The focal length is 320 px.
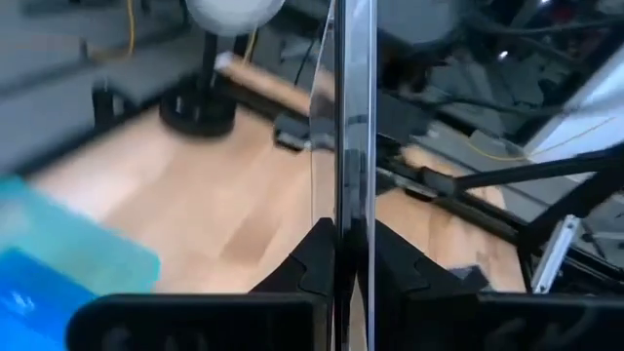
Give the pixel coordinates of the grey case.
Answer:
[348, 211]

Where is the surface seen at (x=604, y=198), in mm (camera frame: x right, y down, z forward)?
(465, 31, 500)

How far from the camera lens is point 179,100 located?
0.564m

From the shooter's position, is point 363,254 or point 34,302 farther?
point 34,302

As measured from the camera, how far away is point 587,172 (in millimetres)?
500

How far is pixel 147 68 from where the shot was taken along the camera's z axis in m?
2.272

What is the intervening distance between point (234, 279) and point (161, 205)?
14.8 centimetres

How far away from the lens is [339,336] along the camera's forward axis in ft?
0.282

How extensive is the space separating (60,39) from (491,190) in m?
2.821

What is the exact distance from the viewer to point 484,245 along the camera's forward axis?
0.583 metres

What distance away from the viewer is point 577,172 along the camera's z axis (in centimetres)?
50.6

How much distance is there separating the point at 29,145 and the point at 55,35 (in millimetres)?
1218

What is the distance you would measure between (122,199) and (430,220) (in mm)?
502

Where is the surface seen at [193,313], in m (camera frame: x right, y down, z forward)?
(-0.014, 0.015, 0.035)

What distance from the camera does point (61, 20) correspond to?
7.794 ft

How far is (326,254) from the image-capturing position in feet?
0.253

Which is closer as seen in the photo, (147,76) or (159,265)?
(159,265)

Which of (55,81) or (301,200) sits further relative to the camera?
(55,81)
